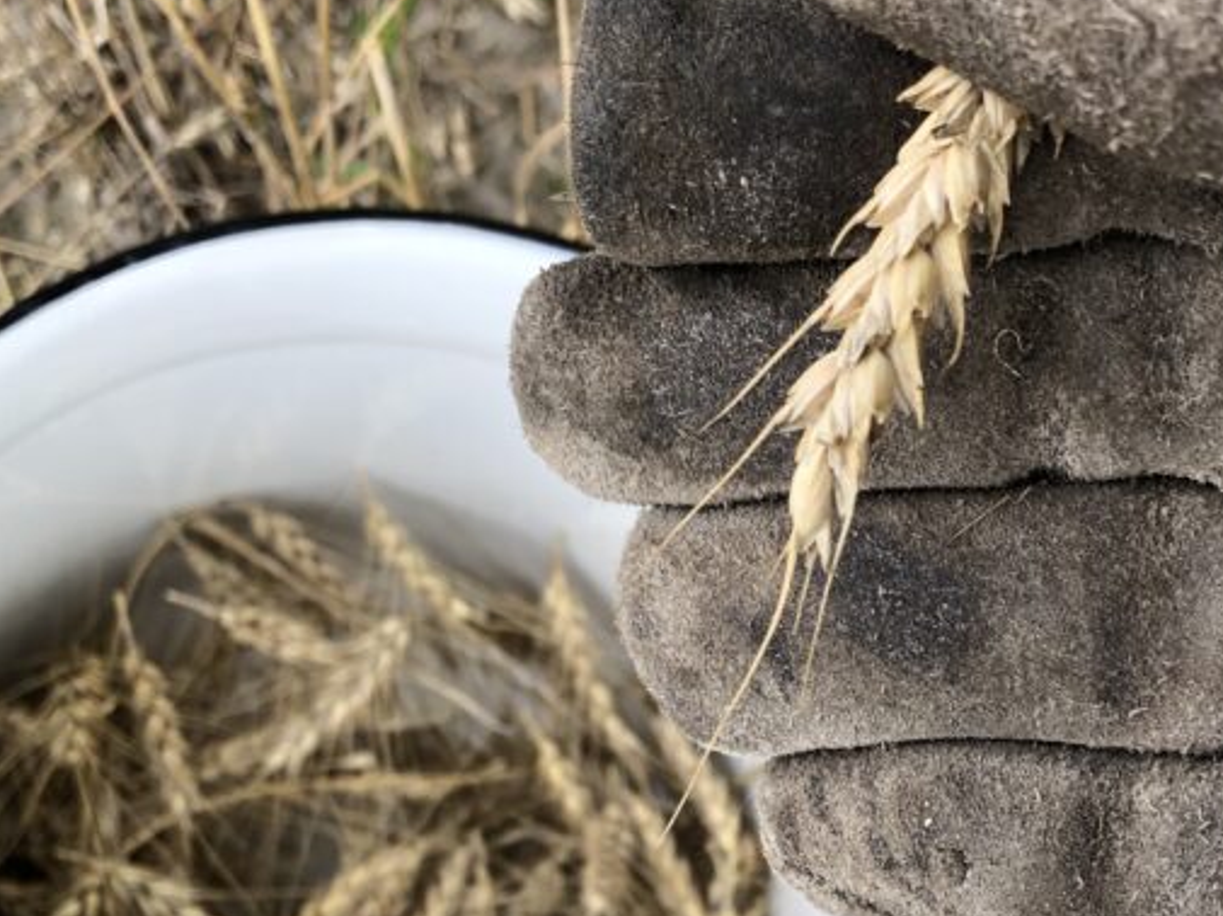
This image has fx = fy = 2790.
<question>distance from camera to the dried wheat straw at pixel column 882, row 325 in centimetres?</question>
<answer>31.6</answer>
